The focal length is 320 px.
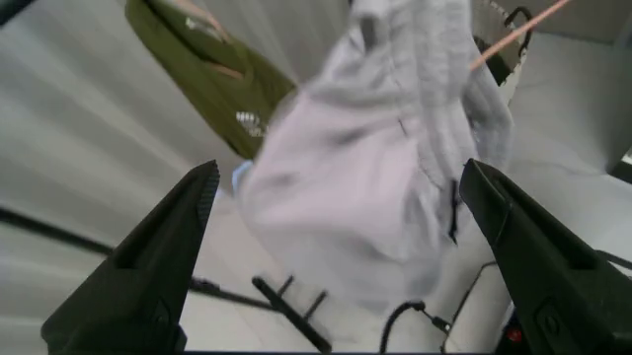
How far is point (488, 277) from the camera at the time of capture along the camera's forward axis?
0.845 metres

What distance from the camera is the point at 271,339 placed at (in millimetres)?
1217

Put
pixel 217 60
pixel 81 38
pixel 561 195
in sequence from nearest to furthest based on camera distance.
1. pixel 217 60
2. pixel 81 38
3. pixel 561 195

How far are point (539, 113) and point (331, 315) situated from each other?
1161 millimetres

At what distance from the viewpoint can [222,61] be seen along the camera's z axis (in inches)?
20.53

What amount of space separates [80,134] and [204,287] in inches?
27.13

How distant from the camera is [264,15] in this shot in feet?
4.069

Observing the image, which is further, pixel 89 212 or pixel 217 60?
pixel 89 212

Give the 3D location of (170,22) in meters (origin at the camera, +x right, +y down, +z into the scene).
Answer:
(-0.221, -0.244, 0.485)

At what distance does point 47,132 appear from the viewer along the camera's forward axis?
0.958 meters

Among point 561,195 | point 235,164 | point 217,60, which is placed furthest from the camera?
point 235,164

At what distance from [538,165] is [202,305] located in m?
1.466

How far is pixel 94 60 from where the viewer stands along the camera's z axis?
95.6 centimetres

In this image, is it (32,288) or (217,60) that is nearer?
(217,60)

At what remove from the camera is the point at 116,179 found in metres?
1.199

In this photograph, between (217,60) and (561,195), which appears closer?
(217,60)

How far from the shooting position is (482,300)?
2.714 ft

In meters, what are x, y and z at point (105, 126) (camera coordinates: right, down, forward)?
(-0.711, -0.183, 1.074)

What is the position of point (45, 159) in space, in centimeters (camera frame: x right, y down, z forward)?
(-84.9, -6.8, 99.4)

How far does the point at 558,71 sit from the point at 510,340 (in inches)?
46.80

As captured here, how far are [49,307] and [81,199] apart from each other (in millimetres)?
485

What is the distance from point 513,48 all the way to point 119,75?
4.021ft

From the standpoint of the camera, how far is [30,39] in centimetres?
82.6
